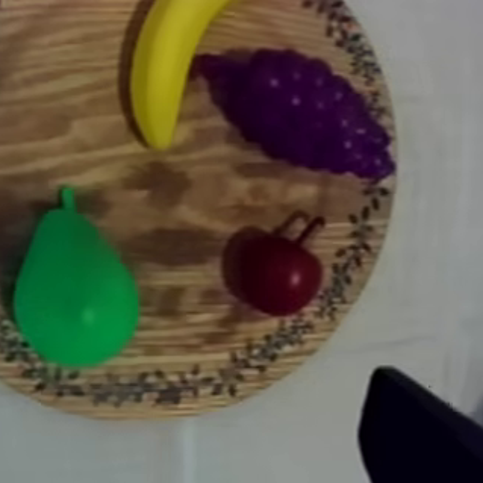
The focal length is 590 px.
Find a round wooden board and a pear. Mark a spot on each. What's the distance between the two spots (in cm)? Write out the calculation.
Round wooden board: pixel (5, 123), depth ≈ 32.4 cm
Pear: pixel (74, 292), depth ≈ 30.4 cm
Offset across the image ≈ 10.9 cm
Depth offset = 32.4 − 30.4 = 2.0 cm
Total distance = √(offset across the image² + depth offset²) = √(10.9² + 2.0²) = 11.1 cm
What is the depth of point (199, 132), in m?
0.36
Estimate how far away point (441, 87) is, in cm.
39.9
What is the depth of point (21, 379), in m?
0.35
